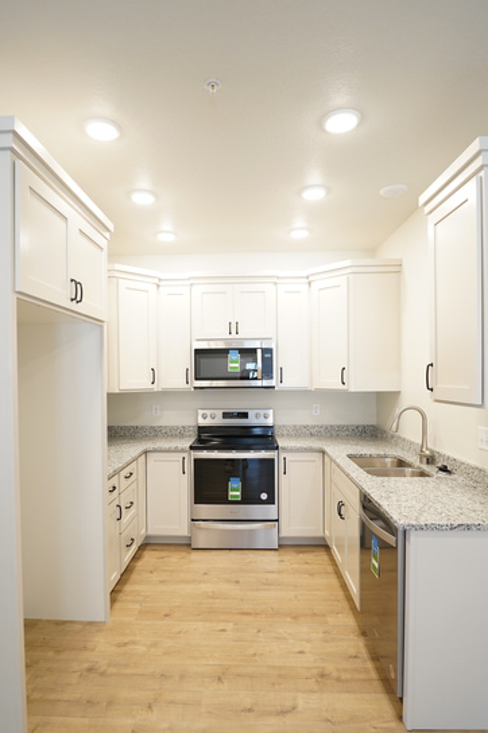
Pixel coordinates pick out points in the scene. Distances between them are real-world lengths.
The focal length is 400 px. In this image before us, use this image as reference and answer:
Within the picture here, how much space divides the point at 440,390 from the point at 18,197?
2012 millimetres

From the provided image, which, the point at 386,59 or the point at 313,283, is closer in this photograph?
the point at 386,59

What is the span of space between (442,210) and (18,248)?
1866 mm

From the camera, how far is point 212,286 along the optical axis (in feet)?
12.0

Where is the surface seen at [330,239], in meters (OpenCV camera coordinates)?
(0.77, -1.13, 3.66)

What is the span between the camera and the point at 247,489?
11.0 ft

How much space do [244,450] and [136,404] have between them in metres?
1.31

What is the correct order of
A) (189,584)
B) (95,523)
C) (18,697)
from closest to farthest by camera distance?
(18,697), (95,523), (189,584)

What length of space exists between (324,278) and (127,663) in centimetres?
310

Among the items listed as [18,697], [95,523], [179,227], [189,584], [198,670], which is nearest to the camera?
[18,697]

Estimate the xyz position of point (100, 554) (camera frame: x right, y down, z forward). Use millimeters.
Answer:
(-859, 1127, 2303)

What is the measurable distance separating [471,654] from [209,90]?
2.55 meters

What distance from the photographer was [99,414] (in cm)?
231

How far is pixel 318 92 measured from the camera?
5.70 ft

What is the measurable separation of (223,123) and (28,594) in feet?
9.37

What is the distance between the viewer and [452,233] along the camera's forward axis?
6.21 ft

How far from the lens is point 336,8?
136cm

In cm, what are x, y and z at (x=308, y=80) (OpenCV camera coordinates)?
(25, -115, 167)

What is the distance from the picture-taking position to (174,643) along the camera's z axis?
6.99 feet

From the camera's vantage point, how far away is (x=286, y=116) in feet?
6.16

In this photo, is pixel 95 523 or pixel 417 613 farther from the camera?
pixel 95 523

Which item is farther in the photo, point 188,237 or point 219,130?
point 188,237

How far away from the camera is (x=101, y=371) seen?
2.31 meters
